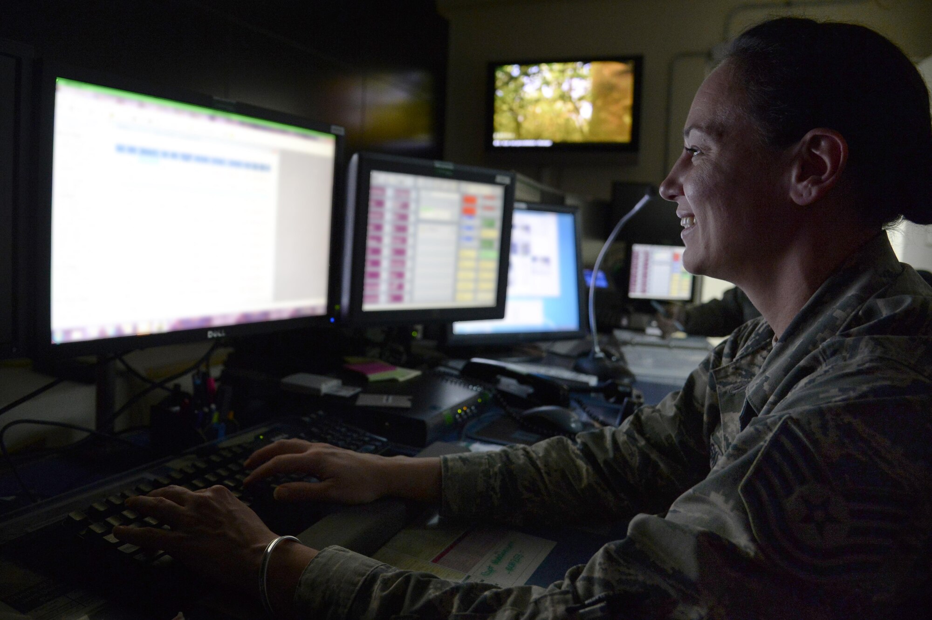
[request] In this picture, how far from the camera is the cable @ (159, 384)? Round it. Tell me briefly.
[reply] 114 cm.
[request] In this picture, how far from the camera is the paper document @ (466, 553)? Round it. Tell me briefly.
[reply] The paper document @ (466, 553) sits about 84 cm away.
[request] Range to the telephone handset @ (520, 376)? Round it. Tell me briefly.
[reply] It's 138 cm away.
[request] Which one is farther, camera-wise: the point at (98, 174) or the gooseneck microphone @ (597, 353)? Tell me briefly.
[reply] The more distant is the gooseneck microphone @ (597, 353).
